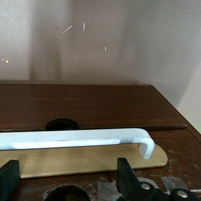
> In this camera frame, is the handle near (59, 140) above or below where the gripper is pointing, i.e. should it move up or down?
up
> Depth of the handle near (59, 140) from the viewer?
13.6 cm
> Left/right offset of the handle near (59, 140) with respect to the end effector?
left: 0.5 cm
